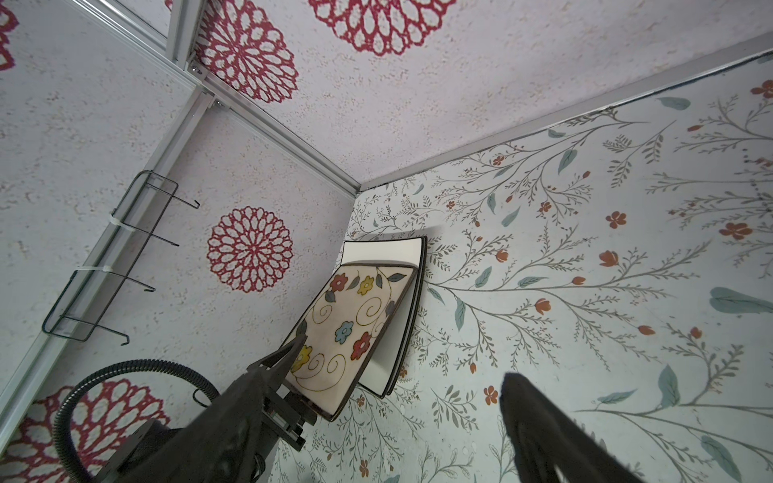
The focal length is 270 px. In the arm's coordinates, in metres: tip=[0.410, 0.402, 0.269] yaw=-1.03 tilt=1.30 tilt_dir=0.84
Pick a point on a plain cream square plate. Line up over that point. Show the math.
Plain cream square plate: pixel (383, 252)
Spot straight below the gripper: (594, 438)
Offset right in the image: about -0.195 m
Offset up in the image: about 0.257 m
Image right, in the arm's axes = (cos(yaw), sin(yaw)) = (cos(-1.03), sin(-1.03)) = (0.515, -0.857)
Image up, in the arm's axes = (-sin(yaw), cos(yaw)) = (0.857, 0.515)
Move = offset right * image right + offset up * image up = -0.195 * (0.515, -0.857) + 0.257 * (0.857, 0.515) = (0.120, 0.299) m
Goal = tip + move = (0.410, 0.402) + (0.120, 0.299) = (0.530, 0.701) m
Length of the move = sqrt(0.120^2 + 0.299^2) = 0.322 m
Lined up already (within 0.02 m)? 0.322 >= 0.02, so no
